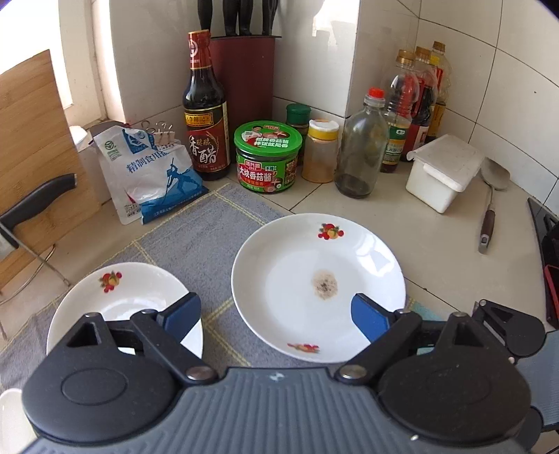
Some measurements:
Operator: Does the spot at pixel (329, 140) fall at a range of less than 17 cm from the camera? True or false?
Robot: false
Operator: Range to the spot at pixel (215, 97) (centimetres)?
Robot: Maybe 33.4 cm.
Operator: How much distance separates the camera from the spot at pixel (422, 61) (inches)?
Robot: It's 14.2 in away.
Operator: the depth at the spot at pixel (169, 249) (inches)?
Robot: The spot at pixel (169, 249) sits about 12.4 in away.
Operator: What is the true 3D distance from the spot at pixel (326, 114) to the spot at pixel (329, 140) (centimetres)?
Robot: Close to 6.1 cm.
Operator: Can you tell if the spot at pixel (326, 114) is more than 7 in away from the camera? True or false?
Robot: true
